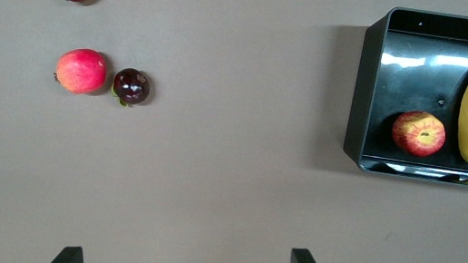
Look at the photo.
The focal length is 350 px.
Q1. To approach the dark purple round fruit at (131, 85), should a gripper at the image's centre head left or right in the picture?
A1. left

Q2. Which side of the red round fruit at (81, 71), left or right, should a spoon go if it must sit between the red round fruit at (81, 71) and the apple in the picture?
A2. right

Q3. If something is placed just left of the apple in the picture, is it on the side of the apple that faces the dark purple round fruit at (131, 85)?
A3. yes

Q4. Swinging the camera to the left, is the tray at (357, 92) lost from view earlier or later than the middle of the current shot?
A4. earlier

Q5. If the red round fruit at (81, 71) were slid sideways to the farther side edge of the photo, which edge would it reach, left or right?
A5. right

